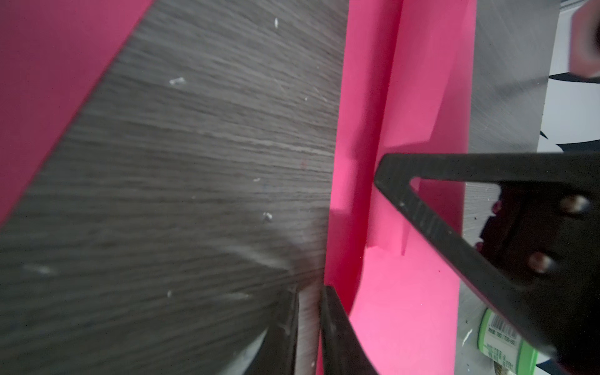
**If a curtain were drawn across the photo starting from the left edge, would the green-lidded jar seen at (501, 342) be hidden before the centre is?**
No

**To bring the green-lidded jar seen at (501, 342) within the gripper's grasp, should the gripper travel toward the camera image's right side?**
Yes

